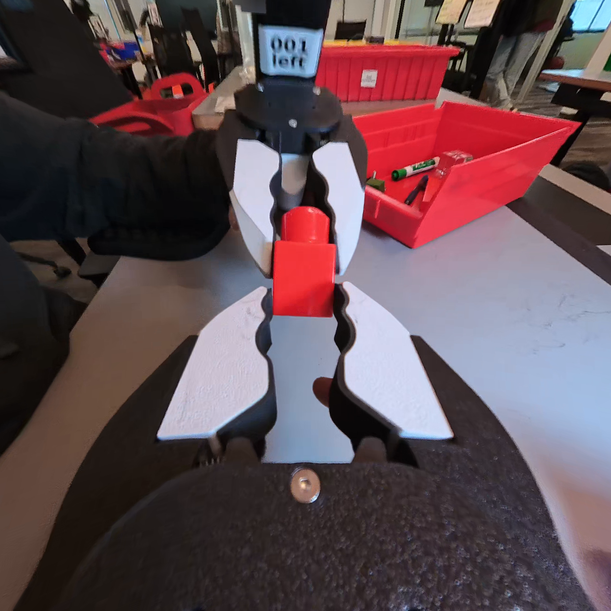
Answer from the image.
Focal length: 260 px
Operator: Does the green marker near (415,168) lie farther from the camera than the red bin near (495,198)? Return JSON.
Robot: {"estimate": true}
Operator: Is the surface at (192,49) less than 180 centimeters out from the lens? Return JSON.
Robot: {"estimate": false}
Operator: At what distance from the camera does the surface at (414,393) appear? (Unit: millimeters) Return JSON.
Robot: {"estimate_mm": 72}
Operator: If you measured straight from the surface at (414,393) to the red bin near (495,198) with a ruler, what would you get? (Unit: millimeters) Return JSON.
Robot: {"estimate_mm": 409}
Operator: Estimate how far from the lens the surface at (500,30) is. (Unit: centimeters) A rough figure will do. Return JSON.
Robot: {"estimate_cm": 227}
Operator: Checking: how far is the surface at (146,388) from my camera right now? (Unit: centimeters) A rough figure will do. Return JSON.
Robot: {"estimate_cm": 7}
